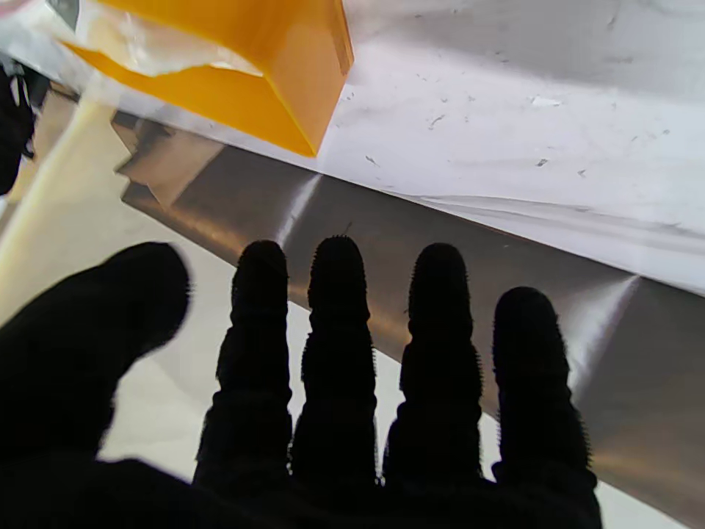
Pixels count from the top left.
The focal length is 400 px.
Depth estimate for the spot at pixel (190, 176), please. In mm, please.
679 mm
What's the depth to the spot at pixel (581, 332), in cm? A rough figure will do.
41 cm
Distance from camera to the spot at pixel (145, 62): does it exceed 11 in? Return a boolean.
False
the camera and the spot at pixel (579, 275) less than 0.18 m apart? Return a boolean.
False
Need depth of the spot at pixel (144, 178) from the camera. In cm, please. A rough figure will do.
72 cm
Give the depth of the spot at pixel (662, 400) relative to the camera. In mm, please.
377 mm
